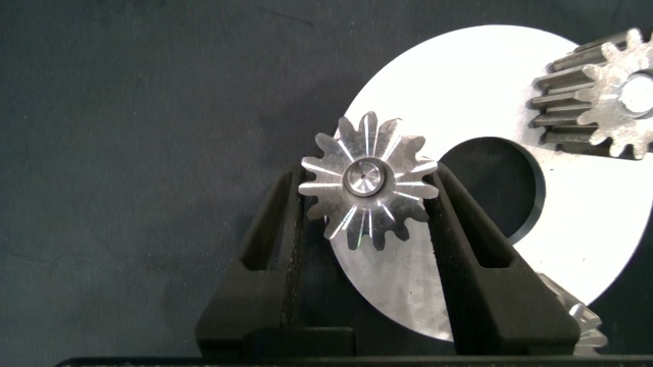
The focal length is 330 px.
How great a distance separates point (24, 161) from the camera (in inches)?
6.12

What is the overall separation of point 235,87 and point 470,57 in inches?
3.80

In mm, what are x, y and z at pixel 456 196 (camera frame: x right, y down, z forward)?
(37, 4, 98)

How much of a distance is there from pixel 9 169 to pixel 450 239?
19.8 centimetres

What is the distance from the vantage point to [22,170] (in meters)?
0.156

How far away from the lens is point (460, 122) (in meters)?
0.129

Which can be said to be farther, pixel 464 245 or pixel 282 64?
pixel 282 64

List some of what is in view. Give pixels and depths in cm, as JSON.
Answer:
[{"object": "round silver plate", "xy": [460, 92], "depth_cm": 12.7}, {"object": "drum-like straight-toothed gear", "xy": [602, 97], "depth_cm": 10.2}, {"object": "smaller gear", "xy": [368, 189], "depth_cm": 10.4}]

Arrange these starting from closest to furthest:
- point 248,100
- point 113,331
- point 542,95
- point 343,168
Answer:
point 343,168
point 542,95
point 248,100
point 113,331

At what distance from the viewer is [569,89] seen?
0.360 feet

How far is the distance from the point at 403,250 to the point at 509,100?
0.072m

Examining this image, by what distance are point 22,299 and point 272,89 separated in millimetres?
167

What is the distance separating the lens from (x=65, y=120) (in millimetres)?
151

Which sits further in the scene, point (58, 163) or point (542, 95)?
point (58, 163)

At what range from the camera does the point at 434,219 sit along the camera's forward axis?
0.105m

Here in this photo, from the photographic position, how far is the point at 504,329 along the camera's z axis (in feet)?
0.208

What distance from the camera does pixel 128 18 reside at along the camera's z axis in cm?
14.2

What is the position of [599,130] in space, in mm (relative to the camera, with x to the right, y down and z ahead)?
(84, -17, 103)
